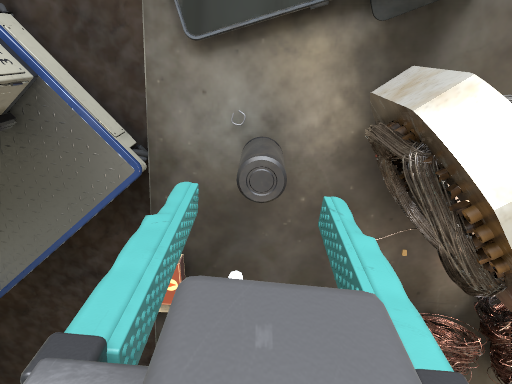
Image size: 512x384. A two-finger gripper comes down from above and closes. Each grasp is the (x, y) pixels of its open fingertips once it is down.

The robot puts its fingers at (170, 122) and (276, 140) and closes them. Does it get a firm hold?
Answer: No

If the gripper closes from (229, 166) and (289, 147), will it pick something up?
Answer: Yes

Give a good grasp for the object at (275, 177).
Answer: [[224, 165], [299, 166]]

